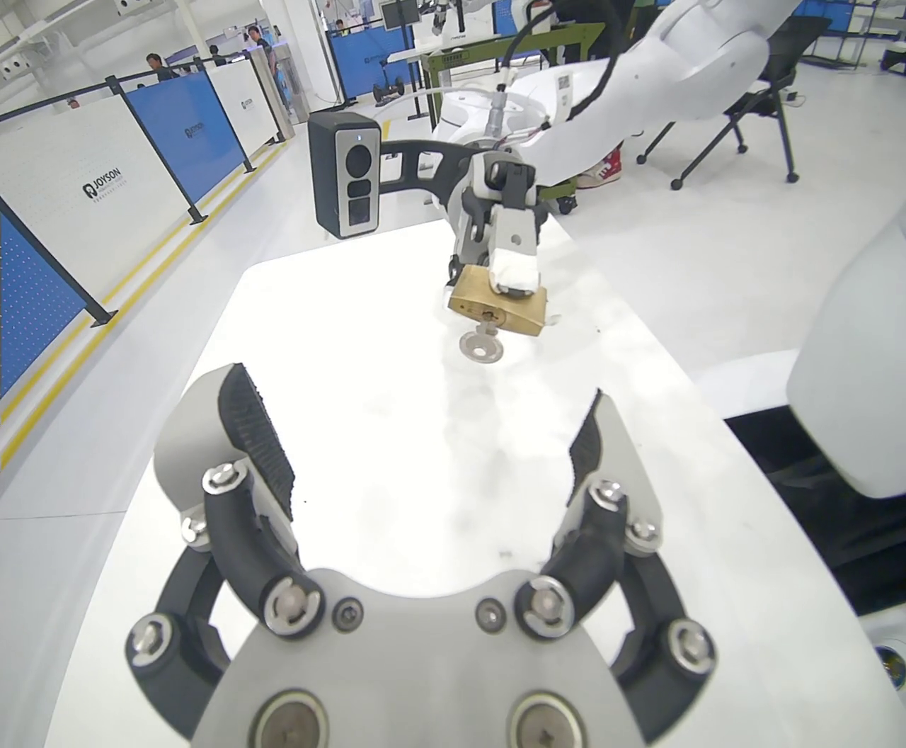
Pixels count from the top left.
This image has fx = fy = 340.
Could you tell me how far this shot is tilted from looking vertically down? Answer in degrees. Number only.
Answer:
43
